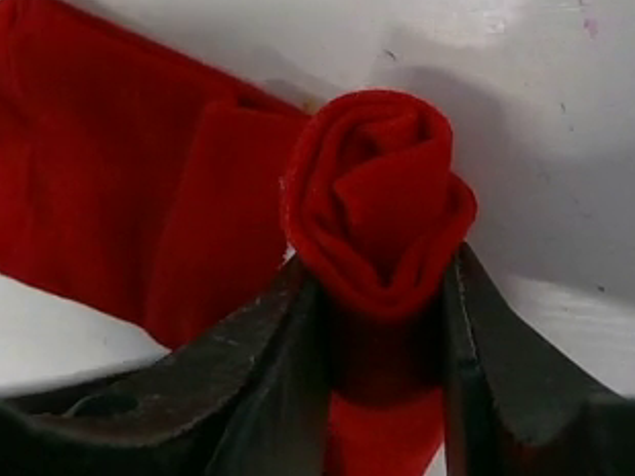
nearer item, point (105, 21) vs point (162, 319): point (105, 21)
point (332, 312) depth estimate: 13.2 centimetres
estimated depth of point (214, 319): 18.9 centimetres
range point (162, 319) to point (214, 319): 1.7 centimetres
